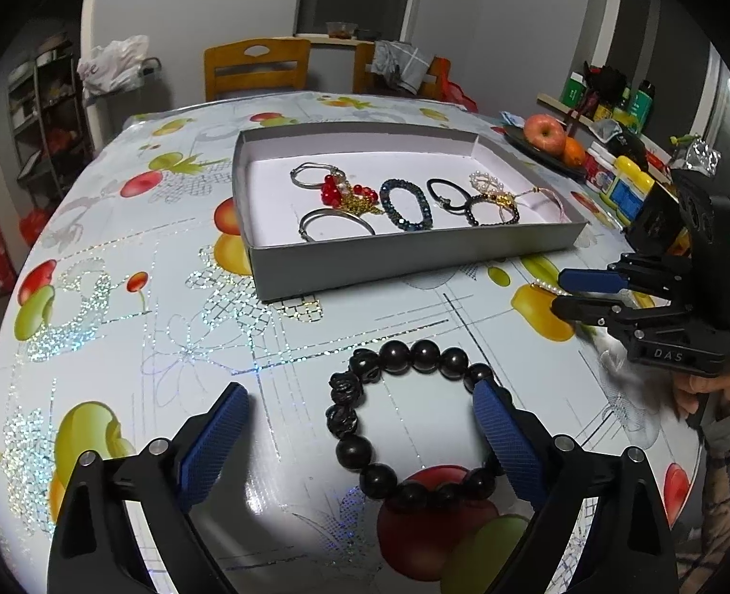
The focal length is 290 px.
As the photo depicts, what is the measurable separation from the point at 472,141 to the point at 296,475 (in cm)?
39.8

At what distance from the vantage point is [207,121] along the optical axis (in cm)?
35.6

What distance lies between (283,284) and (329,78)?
133.2 centimetres

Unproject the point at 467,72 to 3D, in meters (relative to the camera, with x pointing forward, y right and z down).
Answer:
(1.140, 0.541, -1.186)

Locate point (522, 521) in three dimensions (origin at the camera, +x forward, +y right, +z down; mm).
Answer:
(91, 73, 103)

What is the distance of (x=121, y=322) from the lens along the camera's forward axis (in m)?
0.127

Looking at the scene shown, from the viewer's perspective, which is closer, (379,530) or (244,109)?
(379,530)

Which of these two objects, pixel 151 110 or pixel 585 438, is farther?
pixel 151 110

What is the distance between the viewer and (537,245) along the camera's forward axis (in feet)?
0.693

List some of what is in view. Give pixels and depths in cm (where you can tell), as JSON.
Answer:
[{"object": "black round-bead bracelet", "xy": [411, 425]}, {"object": "fruit-print tablecloth", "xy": [123, 294], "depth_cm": 14.0}]

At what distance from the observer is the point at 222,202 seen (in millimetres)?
210

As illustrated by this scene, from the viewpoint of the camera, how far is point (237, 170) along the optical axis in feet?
0.626

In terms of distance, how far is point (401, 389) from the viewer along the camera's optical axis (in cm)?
13.2

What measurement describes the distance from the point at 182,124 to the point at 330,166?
326 millimetres

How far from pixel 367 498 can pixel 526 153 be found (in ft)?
1.985

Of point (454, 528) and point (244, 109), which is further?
point (244, 109)

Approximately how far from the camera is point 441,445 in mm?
115

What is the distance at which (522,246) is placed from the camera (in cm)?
20.5
